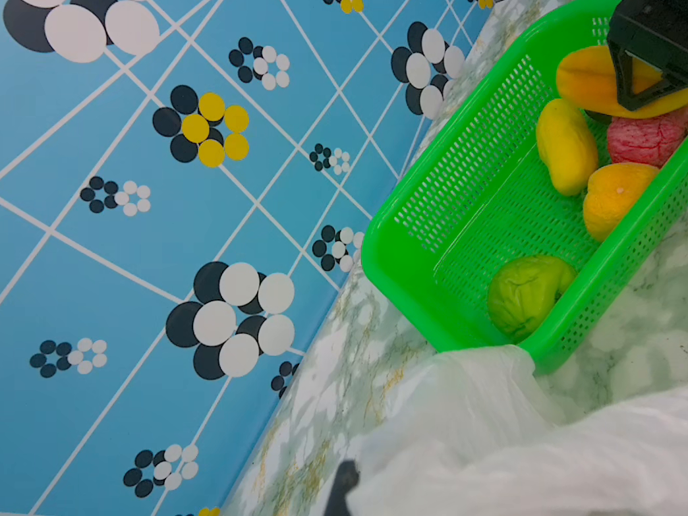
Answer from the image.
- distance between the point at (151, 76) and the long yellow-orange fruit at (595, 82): 469 mm.
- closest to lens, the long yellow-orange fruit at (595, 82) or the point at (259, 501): The long yellow-orange fruit at (595, 82).
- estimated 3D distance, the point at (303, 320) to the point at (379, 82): 367 mm.
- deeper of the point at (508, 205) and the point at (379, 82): The point at (379, 82).
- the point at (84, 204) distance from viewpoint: 494 mm.
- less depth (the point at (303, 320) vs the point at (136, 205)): The point at (136, 205).
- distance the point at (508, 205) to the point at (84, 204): 479 mm.
